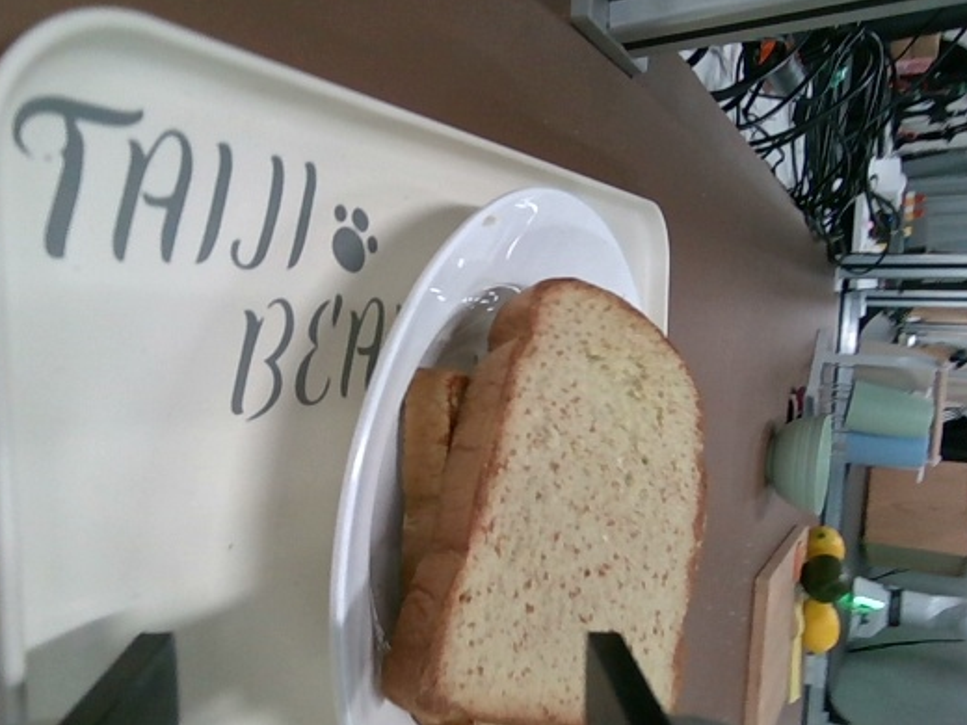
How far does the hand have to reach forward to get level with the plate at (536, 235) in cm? 9.5 cm
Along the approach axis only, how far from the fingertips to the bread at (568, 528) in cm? 6.2 cm
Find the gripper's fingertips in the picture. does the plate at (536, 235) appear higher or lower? higher
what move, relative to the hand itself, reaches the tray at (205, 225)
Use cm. 4.3 cm to the left; 9.8 cm up; 1.6 cm forward
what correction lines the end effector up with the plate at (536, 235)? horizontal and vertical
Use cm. 4.8 cm to the right; 10.4 cm up
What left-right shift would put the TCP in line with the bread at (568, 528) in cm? 5.4 cm to the right
